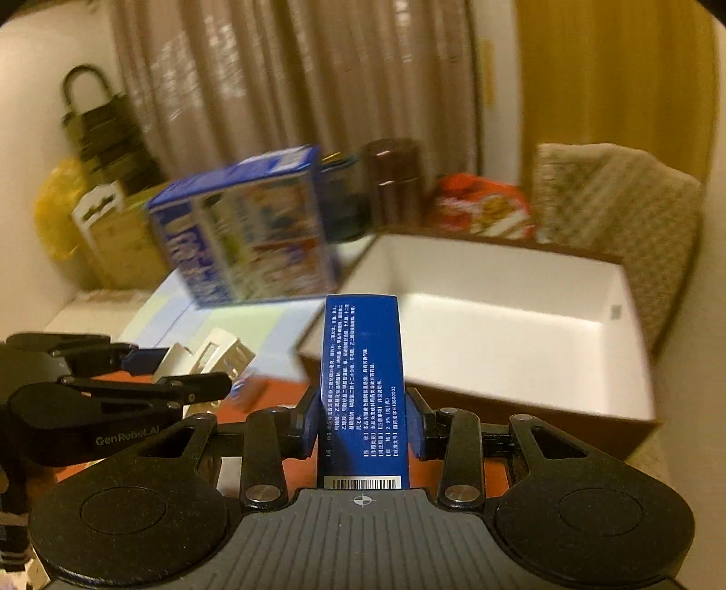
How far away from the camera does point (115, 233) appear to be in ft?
3.633

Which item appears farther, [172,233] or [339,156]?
[339,156]

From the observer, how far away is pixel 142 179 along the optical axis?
5.272 ft

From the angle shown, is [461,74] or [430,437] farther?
[461,74]

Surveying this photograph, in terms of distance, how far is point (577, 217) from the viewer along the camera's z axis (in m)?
0.544

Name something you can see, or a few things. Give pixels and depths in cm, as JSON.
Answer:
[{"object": "blue-and-white medicine carton", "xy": [360, 386], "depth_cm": 13.1}]

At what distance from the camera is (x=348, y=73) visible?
1.202m

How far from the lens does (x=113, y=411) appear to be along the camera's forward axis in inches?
4.18

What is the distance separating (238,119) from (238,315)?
1.338m

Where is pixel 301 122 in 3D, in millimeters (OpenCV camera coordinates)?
(-267, -850, 1327)

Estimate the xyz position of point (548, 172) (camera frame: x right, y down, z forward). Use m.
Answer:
(0.340, -0.258, 0.513)

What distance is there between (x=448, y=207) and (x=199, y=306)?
1.628 feet

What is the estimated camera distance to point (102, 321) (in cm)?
111.9

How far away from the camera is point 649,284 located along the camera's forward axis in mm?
556

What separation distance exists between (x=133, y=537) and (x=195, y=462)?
2.7cm

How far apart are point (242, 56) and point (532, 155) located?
1.396 metres

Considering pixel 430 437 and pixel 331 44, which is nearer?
pixel 430 437

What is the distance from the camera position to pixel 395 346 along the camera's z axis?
14.2 cm
